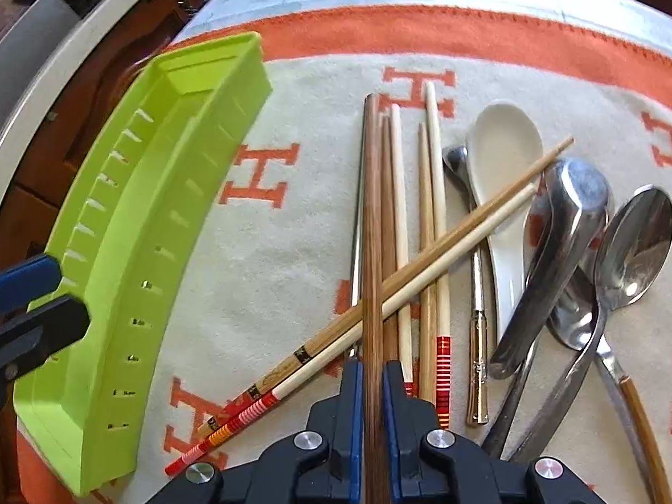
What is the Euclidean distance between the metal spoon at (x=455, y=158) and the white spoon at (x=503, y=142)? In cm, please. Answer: about 2.8cm
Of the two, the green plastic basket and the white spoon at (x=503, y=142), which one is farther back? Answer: the green plastic basket
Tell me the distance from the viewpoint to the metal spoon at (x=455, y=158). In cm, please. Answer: about 17.6cm
